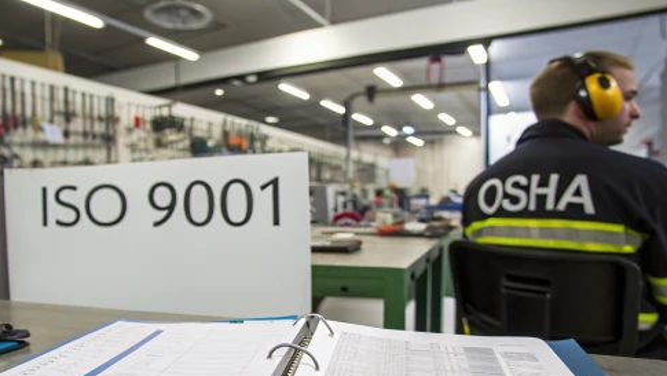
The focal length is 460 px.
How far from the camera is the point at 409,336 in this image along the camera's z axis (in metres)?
0.57

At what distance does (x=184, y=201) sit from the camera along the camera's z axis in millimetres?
1051

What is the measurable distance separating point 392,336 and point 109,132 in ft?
15.7

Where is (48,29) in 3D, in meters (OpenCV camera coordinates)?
(-3.72, -2.04, 5.90)

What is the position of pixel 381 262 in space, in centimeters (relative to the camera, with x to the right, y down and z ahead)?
(14, 22, 134)

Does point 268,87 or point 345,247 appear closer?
point 345,247

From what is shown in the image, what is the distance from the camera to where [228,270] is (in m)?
1.02

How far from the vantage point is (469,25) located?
193 inches

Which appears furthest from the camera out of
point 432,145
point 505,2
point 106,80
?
point 432,145

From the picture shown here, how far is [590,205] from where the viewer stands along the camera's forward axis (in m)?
1.20

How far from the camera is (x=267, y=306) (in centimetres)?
100

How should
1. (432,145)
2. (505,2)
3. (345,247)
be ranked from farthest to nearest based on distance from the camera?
(432,145), (505,2), (345,247)

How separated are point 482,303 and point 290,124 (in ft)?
37.5

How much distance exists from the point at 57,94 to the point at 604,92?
4.41 meters

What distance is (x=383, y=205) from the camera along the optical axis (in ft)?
20.0

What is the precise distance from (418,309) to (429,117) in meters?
9.61

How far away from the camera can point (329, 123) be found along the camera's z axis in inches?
481

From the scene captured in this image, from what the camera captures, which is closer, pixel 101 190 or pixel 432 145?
pixel 101 190

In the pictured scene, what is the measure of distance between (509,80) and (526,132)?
25.2 feet

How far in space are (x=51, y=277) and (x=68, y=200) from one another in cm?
20

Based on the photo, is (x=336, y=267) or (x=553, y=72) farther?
(x=553, y=72)

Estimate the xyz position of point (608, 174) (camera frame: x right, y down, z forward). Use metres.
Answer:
(0.67, -0.03, 1.21)

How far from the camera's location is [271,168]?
39.6 inches
